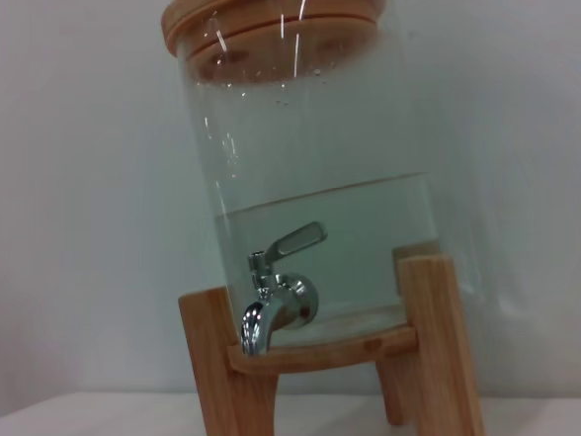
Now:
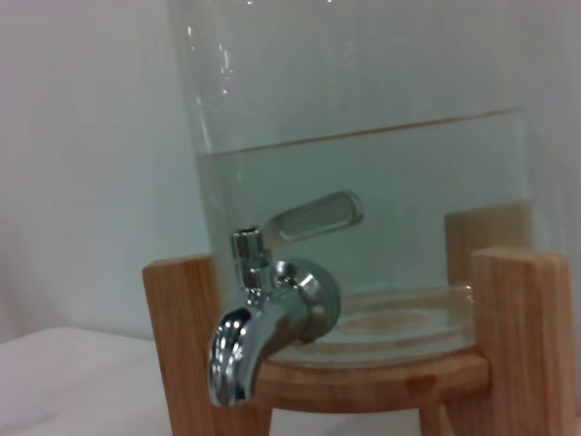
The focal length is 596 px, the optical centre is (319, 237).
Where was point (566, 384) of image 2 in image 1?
[460, 333]
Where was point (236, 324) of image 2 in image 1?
[254, 313]
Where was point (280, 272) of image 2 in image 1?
[278, 281]
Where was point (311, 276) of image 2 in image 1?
[300, 282]
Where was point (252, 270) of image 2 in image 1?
[262, 277]
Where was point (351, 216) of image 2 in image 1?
[320, 235]
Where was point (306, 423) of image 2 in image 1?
[299, 428]
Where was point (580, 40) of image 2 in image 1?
[468, 125]
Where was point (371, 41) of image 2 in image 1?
[324, 136]
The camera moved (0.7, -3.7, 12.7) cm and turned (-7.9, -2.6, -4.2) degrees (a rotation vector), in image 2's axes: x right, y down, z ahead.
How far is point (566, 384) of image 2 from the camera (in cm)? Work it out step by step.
In image 1: (460, 333)
Lens distortion: small
Without the rotation = (460, 333) rotated by (7.9, 2.6, 4.2) degrees = (482, 262)
Shift in y = 262 - 384 = -122 px
Pixels from centre = 262 - 237 = 25 px
Depth = (focal length * move down - pixels from centre * move ahead) / shift = (596 * (-3.7) - 25 * 12.7) / (-122) = (-2205.2 - 317.5) / (-122) = -2522.7 / (-122) = 20.7 cm
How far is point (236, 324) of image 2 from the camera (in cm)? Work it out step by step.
In image 1: (254, 313)
Lens distortion: small
Without the rotation = (254, 313) rotated by (7.9, 2.6, 4.2) degrees = (279, 226)
Shift in y = 226 - 324 = -98 px
Pixels from centre = 226 - 237 = -11 px
Depth = (focal length * move down - pixels from centre * move ahead) / shift = (596 * (-3.7) - (-11) * 12.7) / (-98) = (-2205.2 - (-139.7)) / (-98) = -2065.5 / (-98) = 21.1 cm
